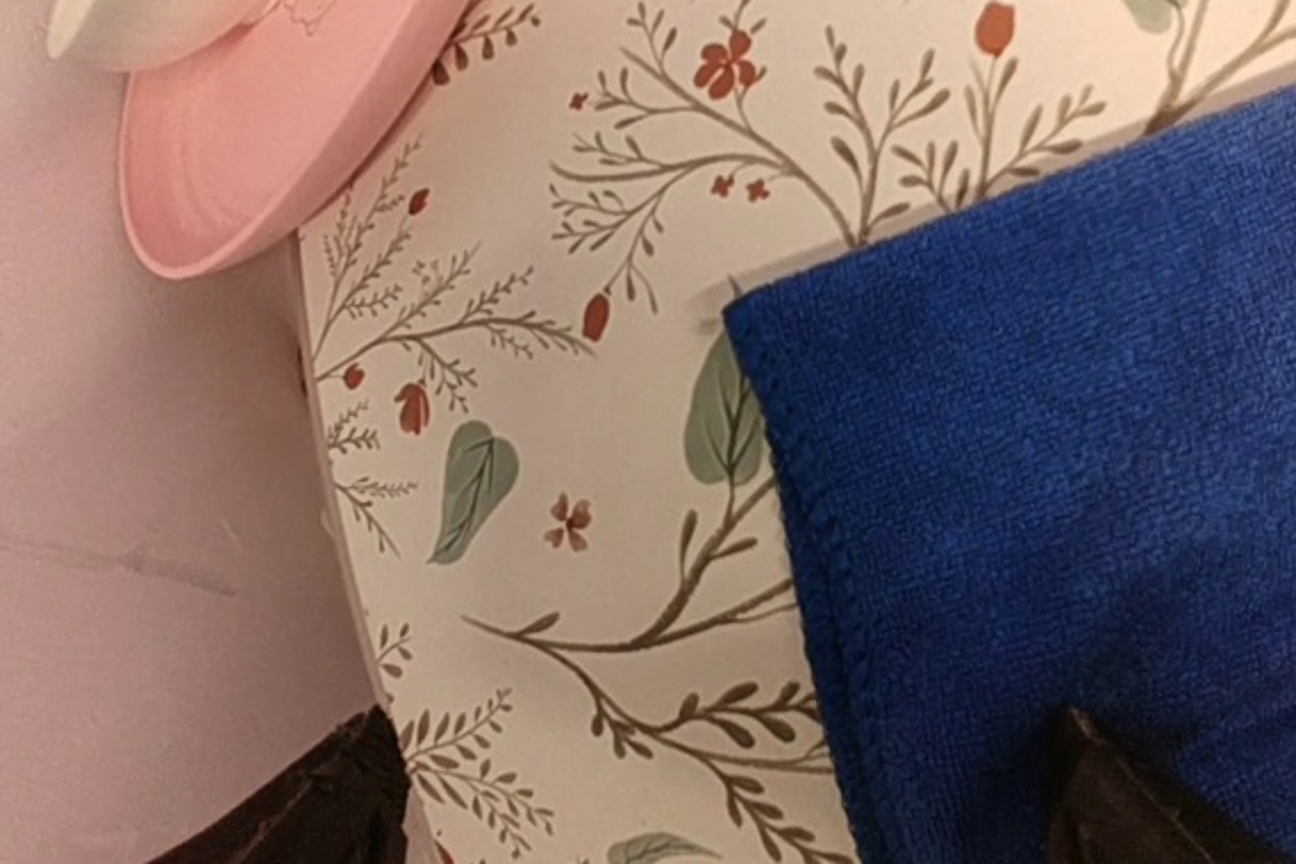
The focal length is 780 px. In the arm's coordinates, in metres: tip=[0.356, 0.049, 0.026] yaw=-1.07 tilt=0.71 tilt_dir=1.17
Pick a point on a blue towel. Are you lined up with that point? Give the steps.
Blue towel: at (1115, 428)
Where the gripper would land if lowered vertically: (796, 712)
Offset right in the image ≈ 0.048 m
Offset up in the image ≈ 0.044 m
Image right, in the arm's axes = (cos(yaw), sin(yaw)) = (cos(-1.07), sin(-1.07)) = (0.480, -0.877)
Image up, in the arm's axes = (-sin(yaw), cos(yaw)) = (0.877, 0.480)
Move = offset right × image right + offset up × image up = 0.048 × (0.480, -0.877) + 0.044 × (0.877, 0.480) = (0.062, -0.021) m
Target = tip + move = (0.356, 0.049) + (0.062, -0.021) = (0.418, 0.028) m
Length of the move = √(0.062² + (-0.021)²) = 0.065 m
Lined up (within 0.02 m)? 0.065 ≥ 0.02, so no
